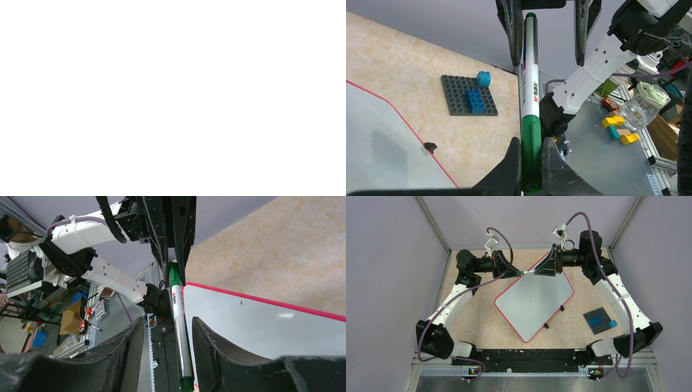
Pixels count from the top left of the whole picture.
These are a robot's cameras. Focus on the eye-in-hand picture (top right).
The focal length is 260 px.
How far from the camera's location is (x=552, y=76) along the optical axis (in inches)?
38.19

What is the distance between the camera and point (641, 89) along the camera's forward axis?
2.932 ft

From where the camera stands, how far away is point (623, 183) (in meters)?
0.746

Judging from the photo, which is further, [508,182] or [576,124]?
[576,124]

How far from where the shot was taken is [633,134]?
91.1 cm

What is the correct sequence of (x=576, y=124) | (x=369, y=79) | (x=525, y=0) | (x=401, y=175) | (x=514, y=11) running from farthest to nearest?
(x=576, y=124)
(x=369, y=79)
(x=401, y=175)
(x=525, y=0)
(x=514, y=11)

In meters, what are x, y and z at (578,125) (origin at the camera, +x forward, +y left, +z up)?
(0.837, -0.196, -0.092)

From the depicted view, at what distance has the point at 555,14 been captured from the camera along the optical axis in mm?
805

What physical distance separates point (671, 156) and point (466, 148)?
56.24 inches

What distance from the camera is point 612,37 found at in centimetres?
50.6

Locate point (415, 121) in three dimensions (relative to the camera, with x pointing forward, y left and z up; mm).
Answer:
(574, 224, -52)

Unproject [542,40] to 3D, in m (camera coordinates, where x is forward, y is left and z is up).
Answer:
(0.869, -0.078, 0.192)

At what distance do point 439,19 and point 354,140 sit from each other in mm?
578

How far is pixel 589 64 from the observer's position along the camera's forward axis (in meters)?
0.541

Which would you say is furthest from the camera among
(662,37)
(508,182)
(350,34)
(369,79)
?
(350,34)

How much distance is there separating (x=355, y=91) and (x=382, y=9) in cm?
44.2

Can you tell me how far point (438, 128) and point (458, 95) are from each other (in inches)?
4.65

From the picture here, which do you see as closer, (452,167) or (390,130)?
(390,130)

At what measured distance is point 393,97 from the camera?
1.932ft

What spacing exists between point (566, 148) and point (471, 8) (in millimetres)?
495

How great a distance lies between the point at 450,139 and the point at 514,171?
518 mm

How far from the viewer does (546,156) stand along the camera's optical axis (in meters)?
0.108
